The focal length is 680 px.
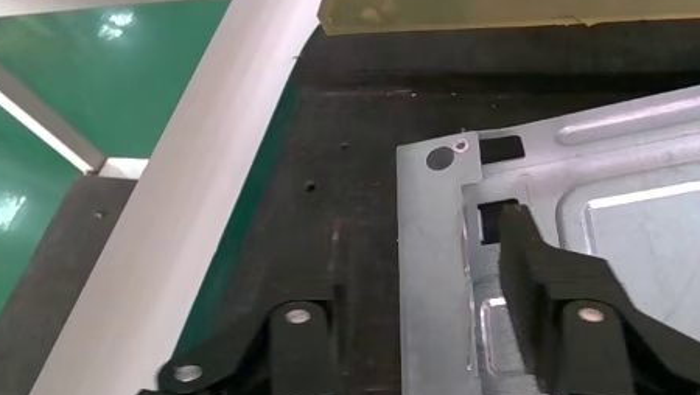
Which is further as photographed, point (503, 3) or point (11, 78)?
point (11, 78)

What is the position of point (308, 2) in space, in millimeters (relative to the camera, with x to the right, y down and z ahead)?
(-21, -101, 358)

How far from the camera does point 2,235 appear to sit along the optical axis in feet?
4.859

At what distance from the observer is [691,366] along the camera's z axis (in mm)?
101

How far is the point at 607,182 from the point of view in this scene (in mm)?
197

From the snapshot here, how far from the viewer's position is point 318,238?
23.0cm

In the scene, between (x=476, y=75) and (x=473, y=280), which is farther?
(x=476, y=75)

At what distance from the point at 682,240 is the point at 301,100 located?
0.491 feet

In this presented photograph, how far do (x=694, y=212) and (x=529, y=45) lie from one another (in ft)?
0.267

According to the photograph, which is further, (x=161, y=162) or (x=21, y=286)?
(x=21, y=286)

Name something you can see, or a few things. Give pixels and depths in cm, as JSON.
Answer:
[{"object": "plate", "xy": [663, 262], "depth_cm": 17.9}]

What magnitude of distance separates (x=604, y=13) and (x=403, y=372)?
0.137 m

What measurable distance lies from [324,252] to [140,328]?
0.323 ft

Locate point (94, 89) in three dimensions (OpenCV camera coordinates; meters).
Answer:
(-0.477, -0.202, 1.306)

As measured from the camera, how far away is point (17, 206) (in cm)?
151.6

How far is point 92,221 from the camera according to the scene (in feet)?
3.069

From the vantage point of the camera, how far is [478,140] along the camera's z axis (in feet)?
0.692

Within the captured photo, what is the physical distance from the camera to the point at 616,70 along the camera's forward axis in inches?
8.45
